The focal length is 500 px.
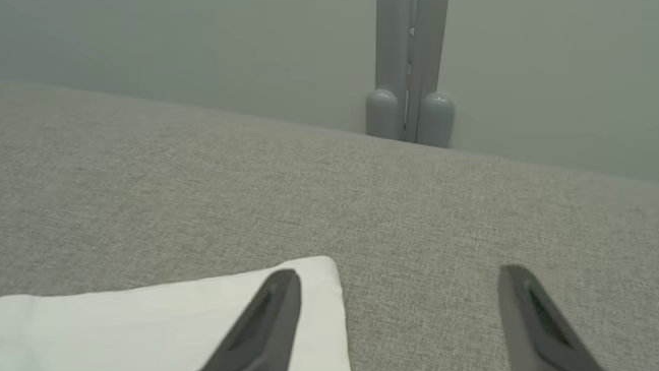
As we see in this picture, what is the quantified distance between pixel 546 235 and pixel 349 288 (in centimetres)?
10.5

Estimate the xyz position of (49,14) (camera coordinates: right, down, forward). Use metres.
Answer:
(-0.343, -0.209, 0.678)

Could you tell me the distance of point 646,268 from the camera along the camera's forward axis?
0.715ft

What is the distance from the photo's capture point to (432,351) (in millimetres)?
183

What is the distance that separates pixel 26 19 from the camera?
0.692 meters

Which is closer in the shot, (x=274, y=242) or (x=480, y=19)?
(x=274, y=242)

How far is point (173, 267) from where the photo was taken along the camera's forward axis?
0.723 ft

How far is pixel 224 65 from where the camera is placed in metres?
0.649

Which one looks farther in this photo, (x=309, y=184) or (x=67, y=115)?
(x=67, y=115)

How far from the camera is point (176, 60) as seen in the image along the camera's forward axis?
0.663 m

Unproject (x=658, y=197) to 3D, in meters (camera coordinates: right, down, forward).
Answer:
(0.188, 0.006, 0.268)

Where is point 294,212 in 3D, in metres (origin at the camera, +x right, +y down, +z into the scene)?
(-0.016, 0.014, 0.251)

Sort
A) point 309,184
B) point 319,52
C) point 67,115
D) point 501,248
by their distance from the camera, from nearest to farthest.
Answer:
point 501,248 < point 309,184 < point 67,115 < point 319,52

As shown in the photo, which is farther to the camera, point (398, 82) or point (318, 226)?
point (398, 82)

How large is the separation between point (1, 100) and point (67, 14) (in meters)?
0.362

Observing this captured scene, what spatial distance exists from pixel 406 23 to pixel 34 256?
445 millimetres

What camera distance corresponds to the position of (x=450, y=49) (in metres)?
0.565

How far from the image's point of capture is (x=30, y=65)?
73.8cm

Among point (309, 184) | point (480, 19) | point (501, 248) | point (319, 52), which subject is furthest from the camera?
point (319, 52)

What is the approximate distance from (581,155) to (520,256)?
42.8 centimetres

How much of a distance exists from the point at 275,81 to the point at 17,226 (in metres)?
0.430

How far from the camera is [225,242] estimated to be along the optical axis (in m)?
0.233

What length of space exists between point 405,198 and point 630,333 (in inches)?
4.86
